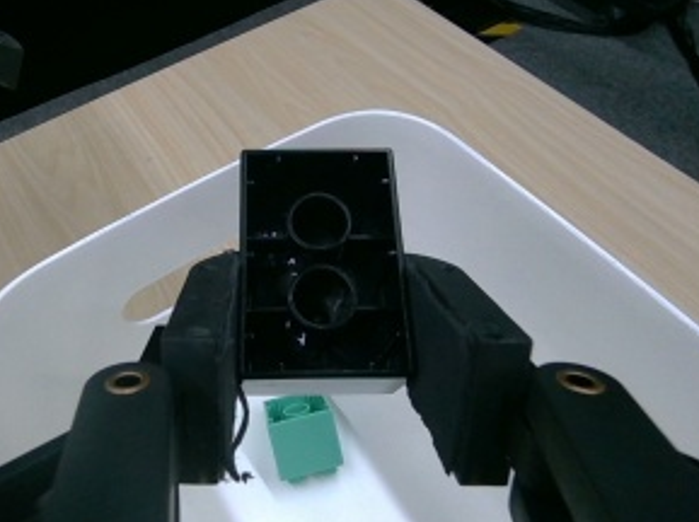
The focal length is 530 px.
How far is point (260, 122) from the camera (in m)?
0.411
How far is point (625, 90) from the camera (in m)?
1.315
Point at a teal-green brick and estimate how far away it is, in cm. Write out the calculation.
Pixel: (303, 438)
Edge pixels: (272, 443), (336, 430)
Size in the image = √((336 − 272)² + (443 − 430)²) = 65 px
True size ≈ 3.0 cm
Distance = focal length × true size ÷ size in the image = 530 × 3.0 ÷ 65 = 24.5 cm
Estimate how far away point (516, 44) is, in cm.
143.6
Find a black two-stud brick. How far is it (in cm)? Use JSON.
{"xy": [320, 262], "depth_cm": 11.3}
